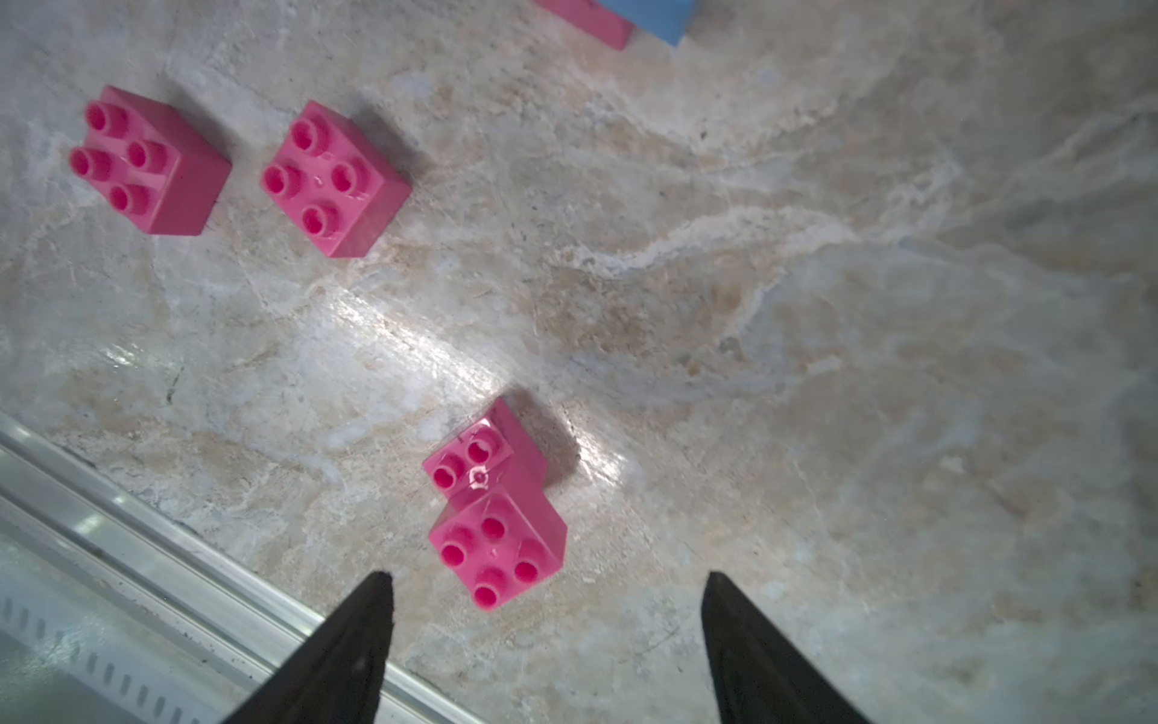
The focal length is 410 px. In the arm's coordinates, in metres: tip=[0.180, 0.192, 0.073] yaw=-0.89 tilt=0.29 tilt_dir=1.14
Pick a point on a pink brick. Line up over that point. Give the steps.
Pink brick: at (497, 546)
Going straight down, the gripper lands at: (580, 467)
Gap right in the picture ≈ -0.022 m
Gap up in the picture ≈ -0.008 m
Picture right, in the arm's axes = (cos(yaw), sin(yaw)) = (cos(-0.89), sin(-0.89)) = (0.629, -0.777)
Picture up, in the arm's axes = (-sin(yaw), cos(yaw)) = (0.777, 0.629)
Move = gap right × picture right + gap up × picture up = -0.022 × (0.629, -0.777) + (-0.008) × (0.777, 0.629) = (-0.020, 0.012) m
Target = tip + move = (0.180, 0.192) + (-0.020, 0.012) = (0.160, 0.204) m
Distance to move = √((-0.020)² + 0.012²) = 0.023 m
Lined up before moving (within 0.02 m)? 0.023 ≥ 0.02, so no
